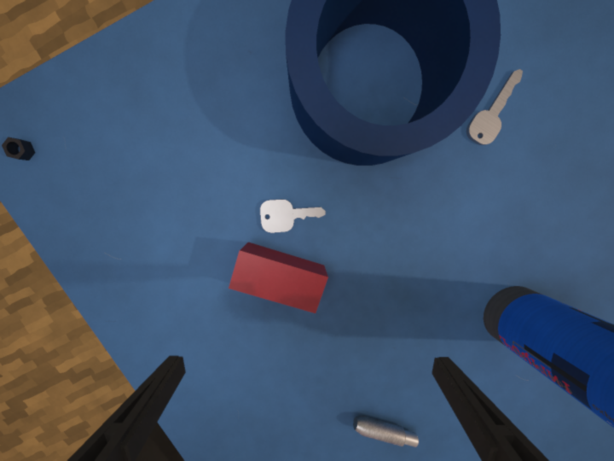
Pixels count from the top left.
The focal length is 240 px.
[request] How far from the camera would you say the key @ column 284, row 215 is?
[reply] approx. 17.5 centimeters
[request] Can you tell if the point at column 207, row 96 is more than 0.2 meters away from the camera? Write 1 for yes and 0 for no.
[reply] 0
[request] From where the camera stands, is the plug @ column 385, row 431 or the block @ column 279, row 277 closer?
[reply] the block
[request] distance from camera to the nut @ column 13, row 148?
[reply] approx. 16.3 centimeters
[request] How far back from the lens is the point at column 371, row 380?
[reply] approx. 20.1 centimeters
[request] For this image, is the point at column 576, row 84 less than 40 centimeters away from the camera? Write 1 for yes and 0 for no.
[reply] 1
